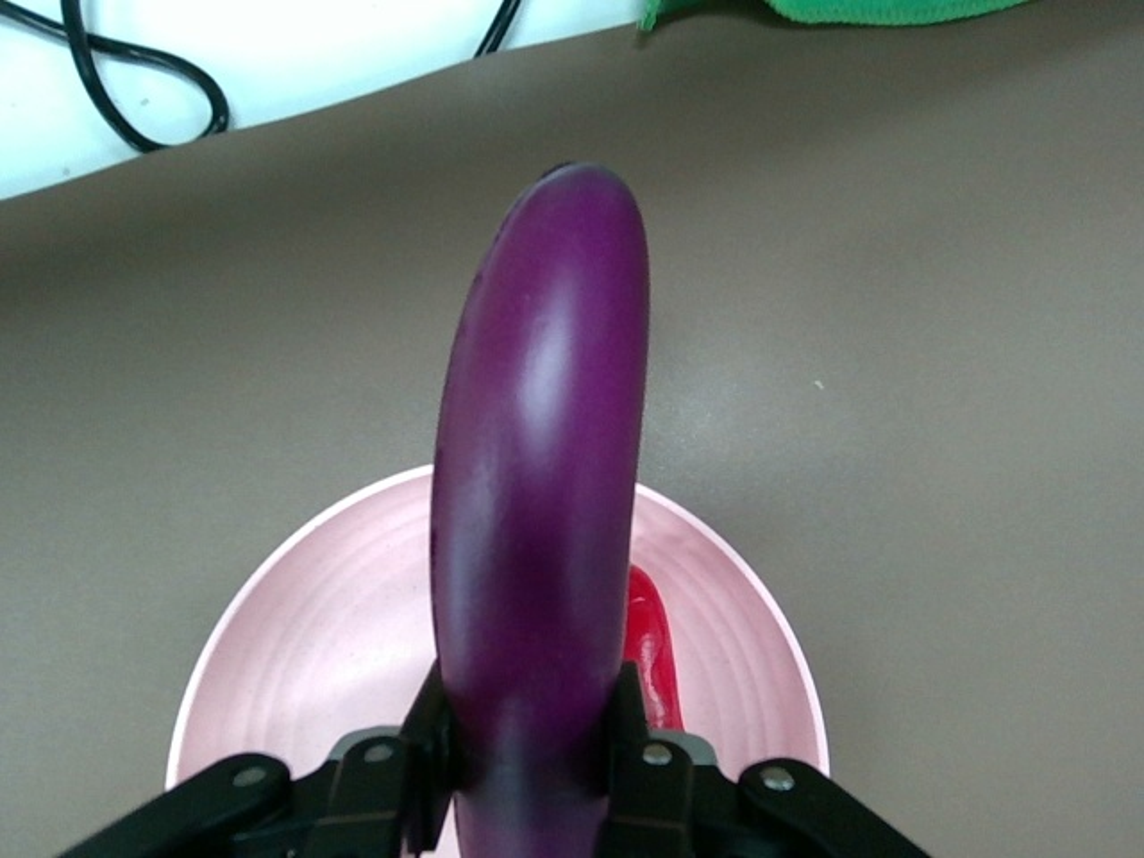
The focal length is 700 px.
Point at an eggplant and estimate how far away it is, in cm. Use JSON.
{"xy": [542, 403], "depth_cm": 11.2}
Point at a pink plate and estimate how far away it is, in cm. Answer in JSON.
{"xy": [319, 651], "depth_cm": 22.2}
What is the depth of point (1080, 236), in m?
0.259
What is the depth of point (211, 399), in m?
0.237
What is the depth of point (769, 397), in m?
0.247
